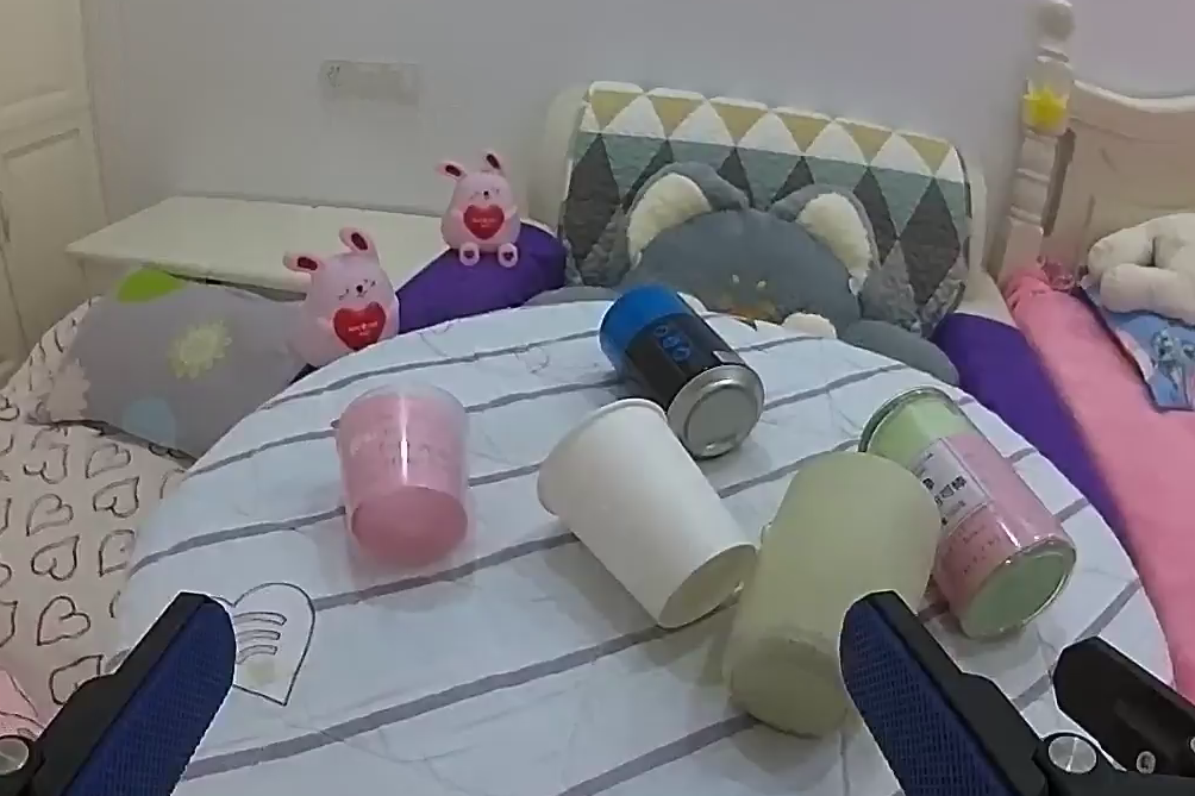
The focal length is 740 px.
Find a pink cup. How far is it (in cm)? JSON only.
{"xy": [404, 474], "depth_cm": 31.5}
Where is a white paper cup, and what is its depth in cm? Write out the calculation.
Pixel: (645, 509)
Endpoints: (601, 564), (700, 469)
Apparent span = √((700 - 601)² + (564 - 469)²) = 137 px
Actual span ≈ 5.9 cm
Depth = focal length · actual span / apparent span = 740 · 5.9 / 137 = 31.9 cm
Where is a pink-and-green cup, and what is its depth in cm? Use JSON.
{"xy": [978, 521], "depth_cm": 28.2}
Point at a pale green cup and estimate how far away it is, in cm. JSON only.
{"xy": [830, 593], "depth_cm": 24.3}
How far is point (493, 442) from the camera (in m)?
0.422
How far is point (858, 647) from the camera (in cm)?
10.1
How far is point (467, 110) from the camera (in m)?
1.372
